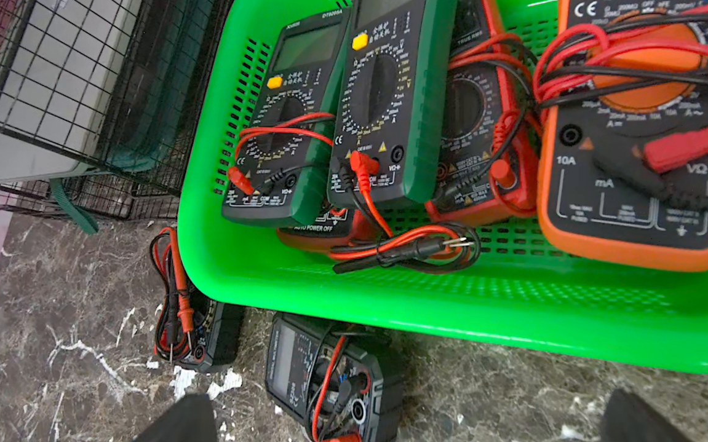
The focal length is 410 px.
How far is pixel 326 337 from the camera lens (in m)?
0.29

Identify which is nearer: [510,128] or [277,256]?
[510,128]

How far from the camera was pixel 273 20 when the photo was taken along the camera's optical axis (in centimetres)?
35.6

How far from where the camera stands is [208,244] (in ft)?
1.02

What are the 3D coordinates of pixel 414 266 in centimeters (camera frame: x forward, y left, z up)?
(24.4, -3.7, -2.4)

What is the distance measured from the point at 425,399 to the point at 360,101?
19.3cm

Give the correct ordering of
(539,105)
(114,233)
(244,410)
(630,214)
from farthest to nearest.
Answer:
(114,233), (244,410), (539,105), (630,214)

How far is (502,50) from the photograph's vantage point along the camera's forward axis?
250mm

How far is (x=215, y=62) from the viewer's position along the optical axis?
34.1 centimetres

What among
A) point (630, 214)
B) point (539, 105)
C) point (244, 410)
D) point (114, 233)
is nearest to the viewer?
point (630, 214)

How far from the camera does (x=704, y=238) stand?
0.14 meters

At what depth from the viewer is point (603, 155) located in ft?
0.53

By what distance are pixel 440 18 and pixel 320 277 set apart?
16.6cm

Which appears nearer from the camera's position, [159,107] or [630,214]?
[630,214]

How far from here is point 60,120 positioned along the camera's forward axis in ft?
0.90

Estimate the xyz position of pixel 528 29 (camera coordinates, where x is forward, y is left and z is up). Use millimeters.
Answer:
(293, -134, 138)

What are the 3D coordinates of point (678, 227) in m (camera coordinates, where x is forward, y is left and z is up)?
(0.148, -0.127, -0.002)

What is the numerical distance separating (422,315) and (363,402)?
0.296 ft

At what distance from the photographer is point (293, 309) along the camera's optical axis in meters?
0.25

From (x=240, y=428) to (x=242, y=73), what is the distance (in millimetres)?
276

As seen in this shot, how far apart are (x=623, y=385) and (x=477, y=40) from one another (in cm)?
21.4

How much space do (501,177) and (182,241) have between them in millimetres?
225
